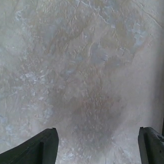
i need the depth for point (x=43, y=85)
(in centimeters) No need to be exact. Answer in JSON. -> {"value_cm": 17}
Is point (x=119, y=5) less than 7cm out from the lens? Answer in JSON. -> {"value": false}
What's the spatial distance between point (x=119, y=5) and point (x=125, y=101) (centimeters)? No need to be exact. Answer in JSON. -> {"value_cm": 7}
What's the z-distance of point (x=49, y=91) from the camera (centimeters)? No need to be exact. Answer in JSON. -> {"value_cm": 17}
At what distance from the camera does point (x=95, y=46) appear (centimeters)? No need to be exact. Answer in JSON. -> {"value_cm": 16}
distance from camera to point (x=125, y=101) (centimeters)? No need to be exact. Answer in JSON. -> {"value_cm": 17}
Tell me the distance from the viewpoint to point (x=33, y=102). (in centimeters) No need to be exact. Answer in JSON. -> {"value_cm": 18}
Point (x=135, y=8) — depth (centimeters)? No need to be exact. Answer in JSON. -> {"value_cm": 15}
